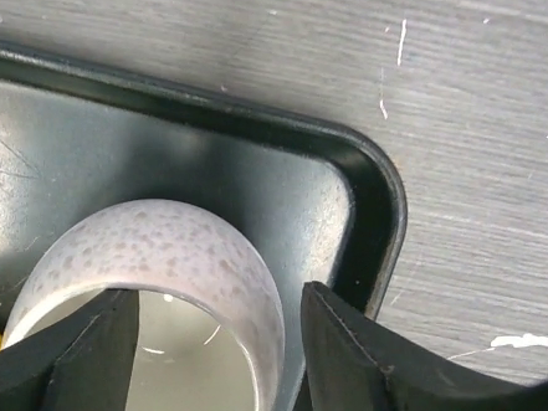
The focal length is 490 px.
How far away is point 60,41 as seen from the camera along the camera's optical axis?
19.1 centimetres

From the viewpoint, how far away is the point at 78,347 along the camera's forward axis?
0.292ft

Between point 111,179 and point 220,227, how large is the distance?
2.67 inches

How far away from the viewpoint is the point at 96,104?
0.644 ft

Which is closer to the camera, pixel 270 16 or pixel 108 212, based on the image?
pixel 108 212

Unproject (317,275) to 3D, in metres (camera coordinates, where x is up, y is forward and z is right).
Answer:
(-0.031, 0.220, 0.019)

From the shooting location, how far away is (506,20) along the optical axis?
0.675 ft

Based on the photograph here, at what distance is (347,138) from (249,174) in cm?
4.5

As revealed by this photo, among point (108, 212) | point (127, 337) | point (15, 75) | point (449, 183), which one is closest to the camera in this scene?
point (127, 337)

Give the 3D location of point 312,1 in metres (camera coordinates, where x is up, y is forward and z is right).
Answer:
(0.080, 0.197, 0.015)

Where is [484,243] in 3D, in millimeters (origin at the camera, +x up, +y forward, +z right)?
(-17, 225, 93)

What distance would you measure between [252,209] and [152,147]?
0.050m

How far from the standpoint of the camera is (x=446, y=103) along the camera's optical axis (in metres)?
0.211

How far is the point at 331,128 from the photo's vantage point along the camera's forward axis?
185 millimetres

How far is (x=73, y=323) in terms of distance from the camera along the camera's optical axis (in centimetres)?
10.1

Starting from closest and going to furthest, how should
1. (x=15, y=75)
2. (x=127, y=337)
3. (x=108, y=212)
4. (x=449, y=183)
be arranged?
1. (x=127, y=337)
2. (x=108, y=212)
3. (x=15, y=75)
4. (x=449, y=183)

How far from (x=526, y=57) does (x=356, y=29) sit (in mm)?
70

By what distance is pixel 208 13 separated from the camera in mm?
194

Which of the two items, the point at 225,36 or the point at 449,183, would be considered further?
the point at 449,183

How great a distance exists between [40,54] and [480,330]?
22.3cm

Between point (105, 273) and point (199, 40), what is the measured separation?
11.0cm

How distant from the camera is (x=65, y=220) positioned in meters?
0.206

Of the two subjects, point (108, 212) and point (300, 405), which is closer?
point (108, 212)
